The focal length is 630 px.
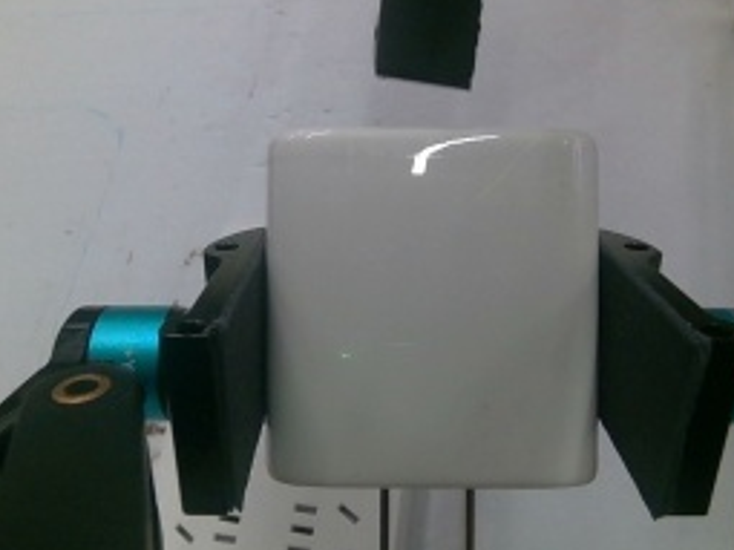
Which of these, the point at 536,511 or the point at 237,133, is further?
the point at 237,133

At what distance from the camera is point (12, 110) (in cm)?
34.4

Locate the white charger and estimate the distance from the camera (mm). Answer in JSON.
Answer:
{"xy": [436, 309], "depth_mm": 78}

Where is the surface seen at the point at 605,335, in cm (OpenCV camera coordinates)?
(3.1, 0.8, 8.0)

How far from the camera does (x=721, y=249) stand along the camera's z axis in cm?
24.6

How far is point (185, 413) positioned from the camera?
72mm

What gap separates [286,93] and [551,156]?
0.852ft

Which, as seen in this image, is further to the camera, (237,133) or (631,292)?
(237,133)

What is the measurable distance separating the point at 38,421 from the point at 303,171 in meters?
0.042

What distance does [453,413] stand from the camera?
0.079m

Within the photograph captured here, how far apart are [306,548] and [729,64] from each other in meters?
0.271

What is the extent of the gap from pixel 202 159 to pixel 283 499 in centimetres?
17.4

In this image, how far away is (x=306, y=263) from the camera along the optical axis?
0.081 metres

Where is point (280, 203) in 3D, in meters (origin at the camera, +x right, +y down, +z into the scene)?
(-0.011, -0.009, 0.081)

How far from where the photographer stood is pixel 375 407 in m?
0.081

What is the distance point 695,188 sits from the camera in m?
0.258

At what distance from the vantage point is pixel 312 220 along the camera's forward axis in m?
0.081

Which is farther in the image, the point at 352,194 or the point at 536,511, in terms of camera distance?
the point at 536,511
